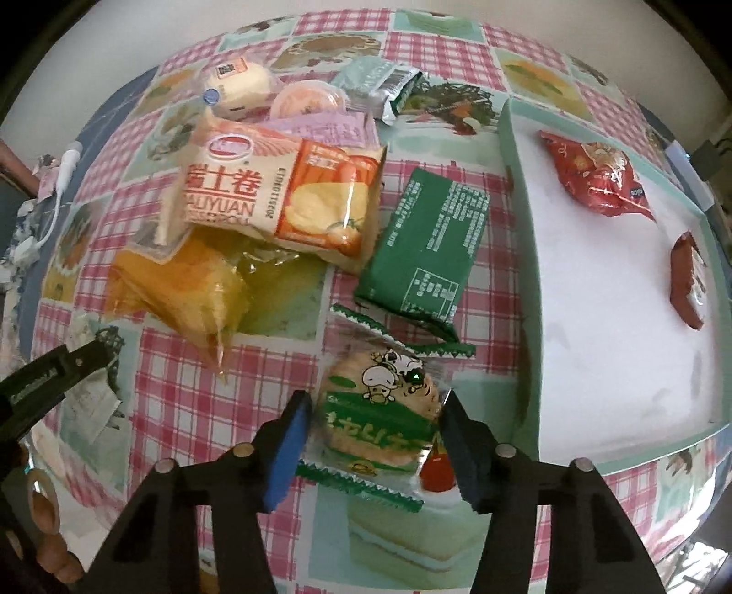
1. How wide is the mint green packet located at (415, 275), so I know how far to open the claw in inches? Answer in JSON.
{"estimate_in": 1.6}
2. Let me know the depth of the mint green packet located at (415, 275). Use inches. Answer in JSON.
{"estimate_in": 4.4}
